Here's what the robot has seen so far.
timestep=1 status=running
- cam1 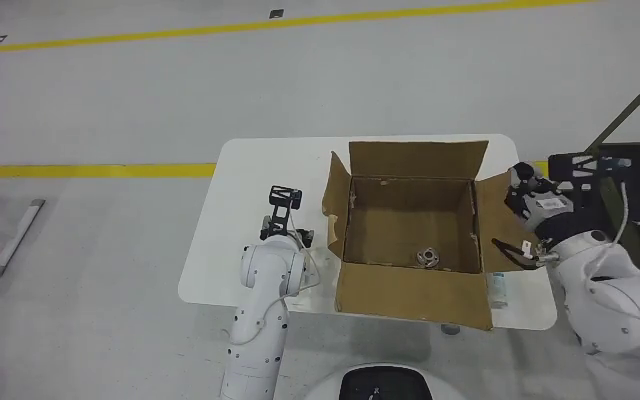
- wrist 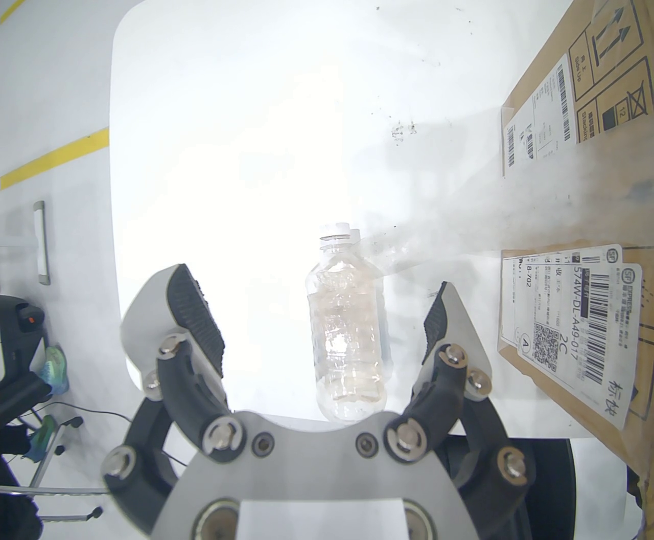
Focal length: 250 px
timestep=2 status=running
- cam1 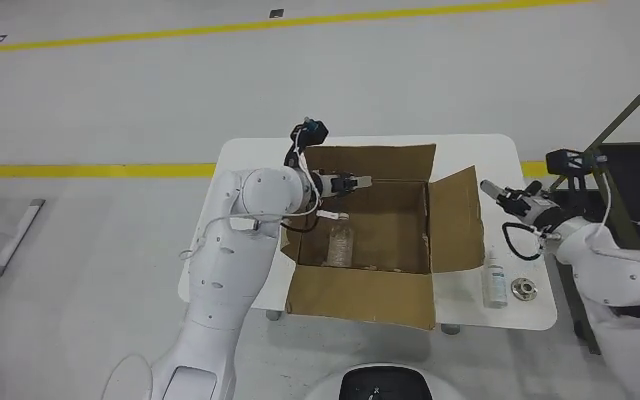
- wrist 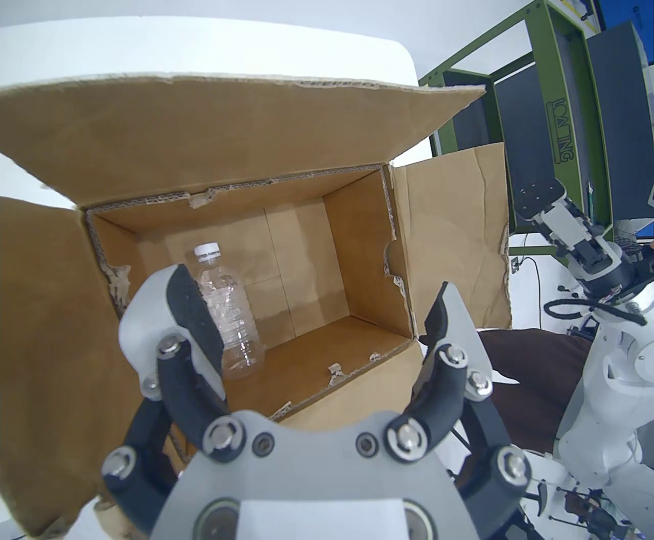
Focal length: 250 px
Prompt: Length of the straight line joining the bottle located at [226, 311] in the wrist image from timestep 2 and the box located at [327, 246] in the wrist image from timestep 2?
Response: 20.4 cm

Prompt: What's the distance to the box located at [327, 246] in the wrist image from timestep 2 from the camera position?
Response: 43.8 cm

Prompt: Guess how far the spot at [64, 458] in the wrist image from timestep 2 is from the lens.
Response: 10.3 cm

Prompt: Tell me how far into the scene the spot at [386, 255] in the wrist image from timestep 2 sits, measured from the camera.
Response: 33.3 cm

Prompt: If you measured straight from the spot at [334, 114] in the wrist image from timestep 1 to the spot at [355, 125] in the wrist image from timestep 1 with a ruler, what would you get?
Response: 2.6 cm

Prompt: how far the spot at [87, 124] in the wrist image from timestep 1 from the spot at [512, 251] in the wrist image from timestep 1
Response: 181.5 cm

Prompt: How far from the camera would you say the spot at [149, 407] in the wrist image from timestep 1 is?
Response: 7.5 cm

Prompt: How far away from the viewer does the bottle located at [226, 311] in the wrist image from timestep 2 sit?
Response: 32.6 cm

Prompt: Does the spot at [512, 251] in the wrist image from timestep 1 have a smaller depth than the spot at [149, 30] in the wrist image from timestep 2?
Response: yes

